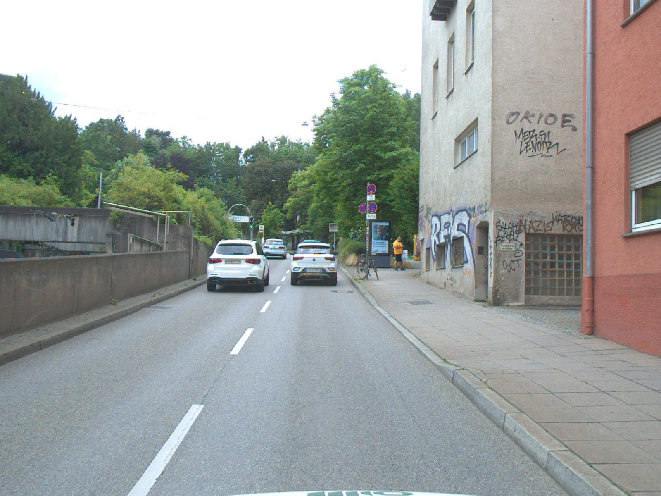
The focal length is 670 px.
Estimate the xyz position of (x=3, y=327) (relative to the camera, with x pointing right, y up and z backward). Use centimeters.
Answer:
(-459, -106, -935)

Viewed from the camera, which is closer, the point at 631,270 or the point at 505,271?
the point at 631,270

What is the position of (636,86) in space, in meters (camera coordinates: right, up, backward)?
(4.27, 2.15, -9.32)

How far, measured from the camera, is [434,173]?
2355 cm

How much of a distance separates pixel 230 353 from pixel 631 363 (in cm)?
528

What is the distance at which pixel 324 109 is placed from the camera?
46713 millimetres

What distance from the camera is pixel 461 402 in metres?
6.66

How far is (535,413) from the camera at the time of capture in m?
5.69

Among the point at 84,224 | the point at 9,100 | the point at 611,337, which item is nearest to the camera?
the point at 611,337

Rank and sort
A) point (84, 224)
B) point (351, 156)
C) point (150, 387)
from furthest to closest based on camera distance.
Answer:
point (351, 156)
point (84, 224)
point (150, 387)

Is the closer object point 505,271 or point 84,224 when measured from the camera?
point 505,271

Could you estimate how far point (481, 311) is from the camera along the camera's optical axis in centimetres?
1453

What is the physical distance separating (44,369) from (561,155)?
1273 cm

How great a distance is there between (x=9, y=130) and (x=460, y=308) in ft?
183

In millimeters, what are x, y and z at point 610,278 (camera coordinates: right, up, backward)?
(4170, -428, -9971)

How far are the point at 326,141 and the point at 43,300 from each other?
37736 millimetres

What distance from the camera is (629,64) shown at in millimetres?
9554

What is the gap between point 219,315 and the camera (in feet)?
47.7

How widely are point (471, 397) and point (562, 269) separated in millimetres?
9895

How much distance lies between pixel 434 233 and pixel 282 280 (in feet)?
24.8

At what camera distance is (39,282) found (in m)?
10.5

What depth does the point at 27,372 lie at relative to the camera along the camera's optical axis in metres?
8.07

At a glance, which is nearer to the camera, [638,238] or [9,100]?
[638,238]
